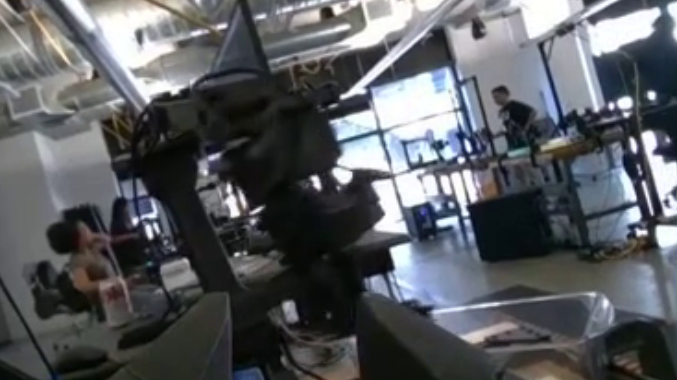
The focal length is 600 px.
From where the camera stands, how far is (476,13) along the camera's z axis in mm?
5555

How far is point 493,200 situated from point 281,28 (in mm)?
2270

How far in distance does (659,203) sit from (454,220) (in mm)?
1505

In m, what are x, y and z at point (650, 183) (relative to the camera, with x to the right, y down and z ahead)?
(2.174, -0.038, 4.604)

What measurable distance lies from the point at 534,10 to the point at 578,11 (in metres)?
0.366

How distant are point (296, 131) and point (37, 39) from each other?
3966mm

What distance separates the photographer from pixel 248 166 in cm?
53.7

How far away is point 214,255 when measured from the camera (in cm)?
74.3

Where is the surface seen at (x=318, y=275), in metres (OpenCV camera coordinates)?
(-0.021, 0.080, 0.553)

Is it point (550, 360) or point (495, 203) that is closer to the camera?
point (550, 360)

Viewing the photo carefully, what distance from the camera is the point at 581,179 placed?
4913 millimetres

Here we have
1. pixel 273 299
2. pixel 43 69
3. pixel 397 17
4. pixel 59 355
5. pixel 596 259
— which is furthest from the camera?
pixel 397 17

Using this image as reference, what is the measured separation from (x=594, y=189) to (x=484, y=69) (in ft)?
4.542

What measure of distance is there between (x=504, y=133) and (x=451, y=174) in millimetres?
557

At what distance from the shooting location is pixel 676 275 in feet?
12.510

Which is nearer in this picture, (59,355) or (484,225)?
(59,355)

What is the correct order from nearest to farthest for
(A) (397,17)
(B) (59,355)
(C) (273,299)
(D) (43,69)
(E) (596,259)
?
(C) (273,299) → (B) (59,355) → (D) (43,69) → (E) (596,259) → (A) (397,17)

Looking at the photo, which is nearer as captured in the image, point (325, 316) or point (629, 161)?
point (325, 316)

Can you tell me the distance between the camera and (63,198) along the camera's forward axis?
4844 millimetres

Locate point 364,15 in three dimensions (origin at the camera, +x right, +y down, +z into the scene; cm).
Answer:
(19.8, -150.6, 531.5)

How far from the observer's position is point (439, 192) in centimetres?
542.0

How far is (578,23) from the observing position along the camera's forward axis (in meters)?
5.489

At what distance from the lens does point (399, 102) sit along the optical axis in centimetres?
546.8
